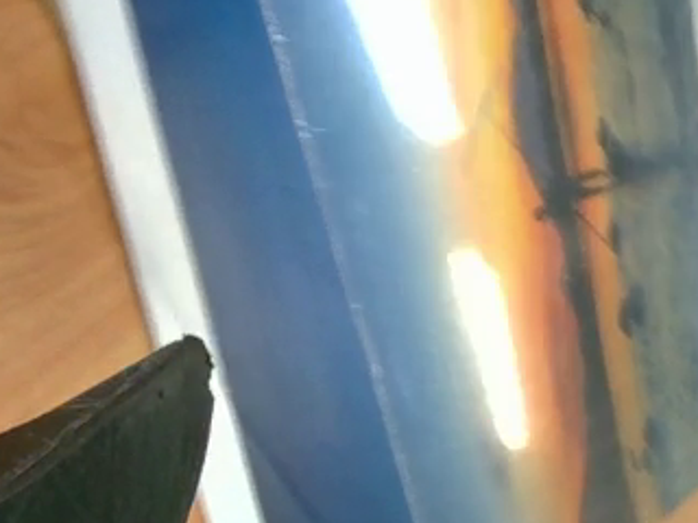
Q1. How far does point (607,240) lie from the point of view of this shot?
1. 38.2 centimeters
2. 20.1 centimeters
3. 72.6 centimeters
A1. 1

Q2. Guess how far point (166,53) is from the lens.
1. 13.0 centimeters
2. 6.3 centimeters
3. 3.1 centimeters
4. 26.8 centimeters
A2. 4

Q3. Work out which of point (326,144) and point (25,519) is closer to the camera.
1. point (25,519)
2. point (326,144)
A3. 1

